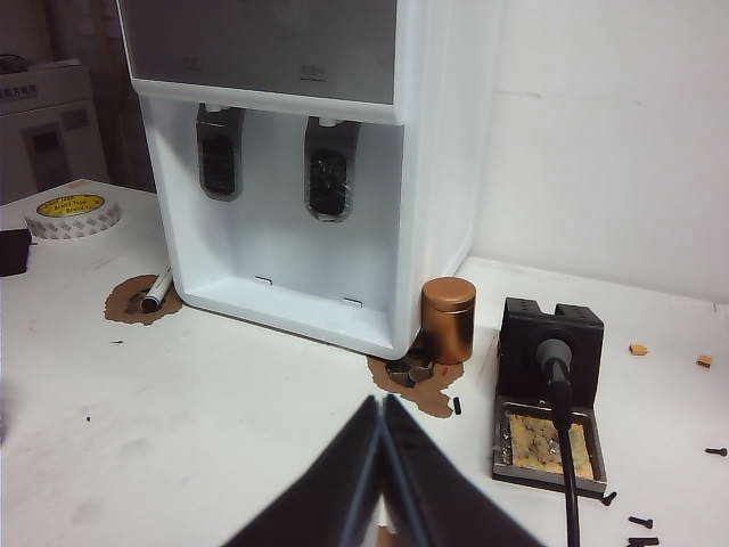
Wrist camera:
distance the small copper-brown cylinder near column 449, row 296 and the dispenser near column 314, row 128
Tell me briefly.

Approximately 176 mm.

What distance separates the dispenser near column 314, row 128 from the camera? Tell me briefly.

Estimated at 390 mm.

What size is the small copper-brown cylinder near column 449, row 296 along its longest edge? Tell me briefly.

around 76 mm

